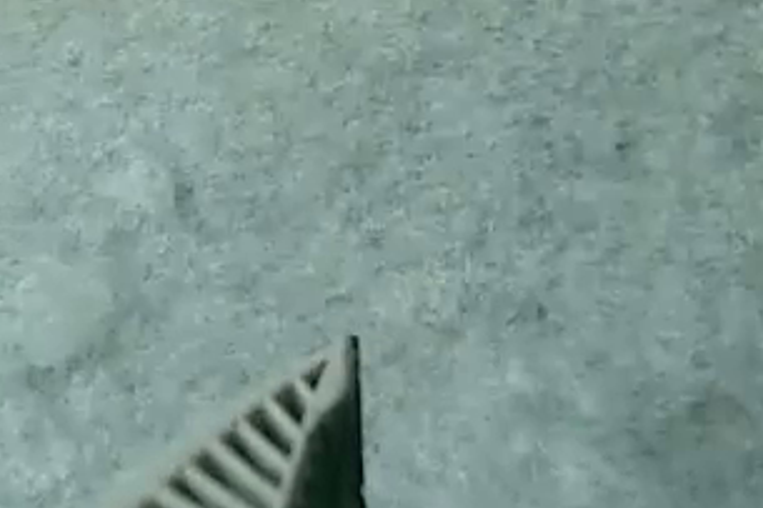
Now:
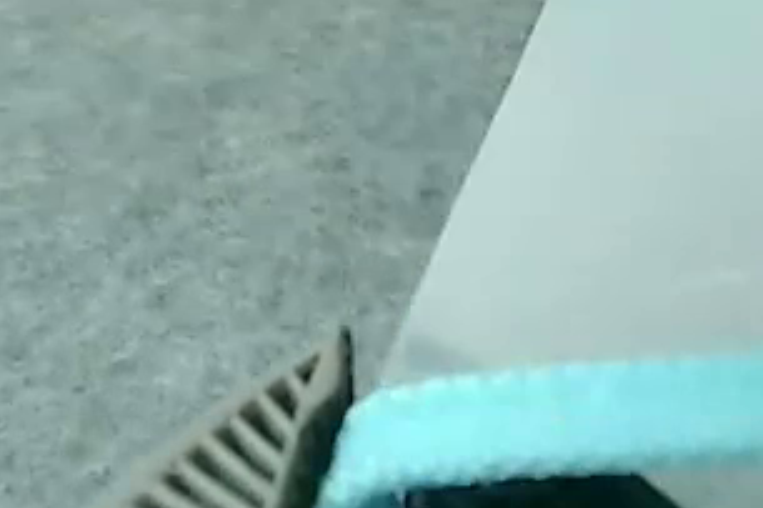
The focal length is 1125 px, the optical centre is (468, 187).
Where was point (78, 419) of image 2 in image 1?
[302, 343]
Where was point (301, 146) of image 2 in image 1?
[502, 106]
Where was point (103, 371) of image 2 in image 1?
[323, 303]
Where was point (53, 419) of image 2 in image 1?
[277, 345]
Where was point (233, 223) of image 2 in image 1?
[440, 176]
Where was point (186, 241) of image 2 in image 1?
[396, 192]
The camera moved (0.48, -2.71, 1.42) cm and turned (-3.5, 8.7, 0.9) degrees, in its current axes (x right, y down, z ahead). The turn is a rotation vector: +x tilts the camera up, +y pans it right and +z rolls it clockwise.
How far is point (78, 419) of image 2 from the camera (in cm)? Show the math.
Same point in image 1: (302, 343)
Lens distortion: small
Without the rotation = (302, 343) rotated by (3.5, -8.7, -0.9) degrees = (126, 282)
Shift in y = 282 - 419 = -137 px
Pixels from centre = 282 - 187 = 95 px
Depth = (focal length * move down - pixels from centre * move ahead) / shift = (1125 * (-2.71) - 95 * 1.42) / (-137) = (-3048.75 - 134.9) / (-137) = -3183.65 / (-137) = 23.2 cm
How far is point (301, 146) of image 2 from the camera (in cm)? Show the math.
Same point in image 1: (502, 106)
Lens distortion: small
Without the rotation = (502, 106) rotated by (3.5, -8.7, -0.9) degrees = (328, 36)
Shift in y = 36 - 146 = -110 px
Pixels from centre = 36 - 187 = -151 px
Depth = (focal length * move down - pixels from centre * move ahead) / shift = (1125 * (-2.71) - (-151) * 1.42) / (-110) = (-3048.75 - (-214.42)) / (-110) = -2834.33 / (-110) = 25.8 cm
